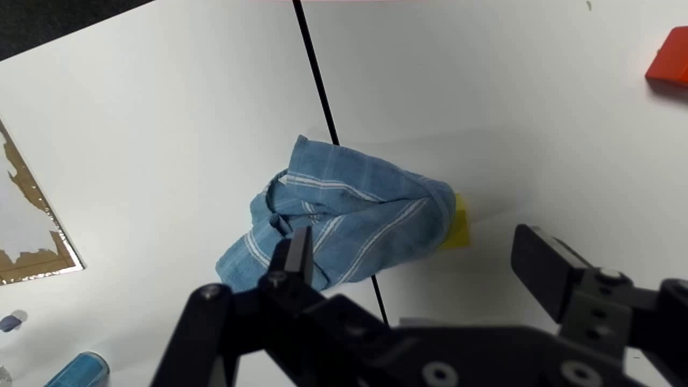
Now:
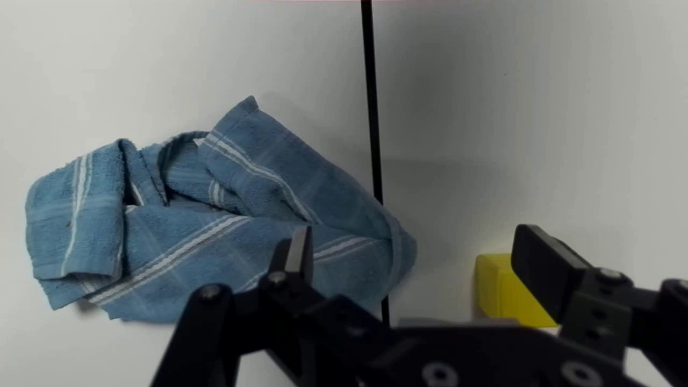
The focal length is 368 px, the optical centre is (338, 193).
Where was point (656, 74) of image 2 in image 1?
[549, 39]
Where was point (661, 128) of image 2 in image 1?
[557, 83]
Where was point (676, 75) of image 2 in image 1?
[567, 36]
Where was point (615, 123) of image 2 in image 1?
[518, 86]
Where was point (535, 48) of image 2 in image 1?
[445, 37]
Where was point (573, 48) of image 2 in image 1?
[475, 31]
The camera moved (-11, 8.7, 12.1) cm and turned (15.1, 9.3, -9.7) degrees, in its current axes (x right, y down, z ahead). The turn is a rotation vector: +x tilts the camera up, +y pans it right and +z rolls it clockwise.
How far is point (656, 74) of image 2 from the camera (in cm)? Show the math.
Match in image 1: (549, 39)
Lens distortion: small
With the camera's turn undone = (549, 39) rotated by (-15.1, -9.3, 9.7) degrees = (479, 178)
Shift in x = 479 - 656 = -177 px
Pixels from centre = 479 - 338 = 141 px
Depth = (focal length * move right - pixels from centre * move ahead) / shift = (368 * (-11) - 141 * 12.1) / (-177) = (-4048 - 1706.1) / (-177) = -5754.1 / (-177) = 32.5 cm
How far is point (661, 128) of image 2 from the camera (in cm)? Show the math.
Match in image 1: (557, 83)
Lens distortion: small
With the camera's turn undone = (557, 83) rotated by (-15.1, -9.3, 9.7) degrees = (484, 217)
Shift in x = 484 - 661 = -177 px
Pixels from centre = 484 - 338 = 146 px
Depth = (focal length * move right - pixels from centre * move ahead) / shift = (368 * (-11) - 146 * 12.1) / (-177) = (-4048 - 1766.6) / (-177) = -5814.6 / (-177) = 32.9 cm
